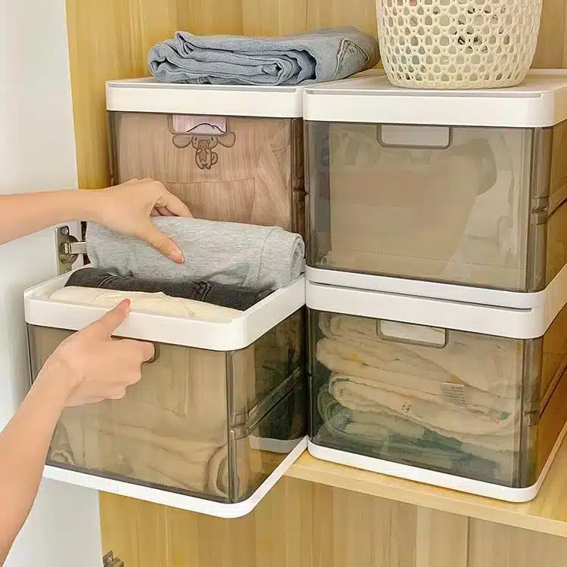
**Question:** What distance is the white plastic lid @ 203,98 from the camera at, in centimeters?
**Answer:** 156.0 cm.

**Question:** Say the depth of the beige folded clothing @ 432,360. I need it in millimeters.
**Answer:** Roughly 1493 mm from the viewpoint.

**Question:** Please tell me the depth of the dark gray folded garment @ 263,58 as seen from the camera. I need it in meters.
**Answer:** The depth is 1.543 m.

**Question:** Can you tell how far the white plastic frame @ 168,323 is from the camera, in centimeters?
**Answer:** I'd say 142.1 cm.

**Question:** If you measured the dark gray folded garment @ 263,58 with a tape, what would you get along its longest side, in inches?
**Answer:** I'd say 11.7 in.

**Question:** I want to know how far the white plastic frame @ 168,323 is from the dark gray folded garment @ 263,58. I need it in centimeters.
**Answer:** Estimated: 36.7 cm.

